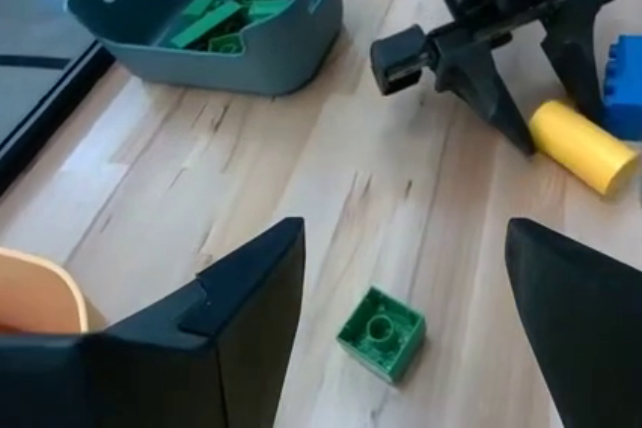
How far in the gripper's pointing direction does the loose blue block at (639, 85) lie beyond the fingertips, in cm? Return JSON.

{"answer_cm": 19.6}

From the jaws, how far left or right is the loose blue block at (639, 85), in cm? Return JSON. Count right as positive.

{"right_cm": 15.8}

